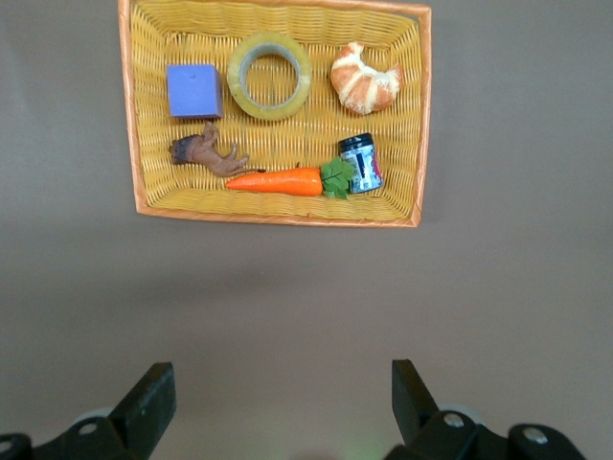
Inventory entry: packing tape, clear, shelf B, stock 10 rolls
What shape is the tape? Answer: A round ring
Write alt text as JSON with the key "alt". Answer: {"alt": "A yellow woven basket on a grey surface holding a roll of tape, a croissant, a carrot, a blue-purple block, a small jar and a brown animal figure, with black gripper jaws below."}
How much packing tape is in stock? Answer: 10 rolls
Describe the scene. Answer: A yellow woven basket with several small items inside sits on a plain grey surface. The items include a roll of tape, a croissant, a carrot with green leaves, a blue-purple block, a small container with a dark lid and a brown animal figure. Two black gripper jaws show at the bottom of the view.
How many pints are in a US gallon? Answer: There are 8 US pints in a US gallon.
How far from the camera would you say the tray at pixel x=277, y=218 is? Use a full sentence. Answer: In camera coordinates, the tray at pixel x=277, y=218 has a depth of 51.0 centimetres.
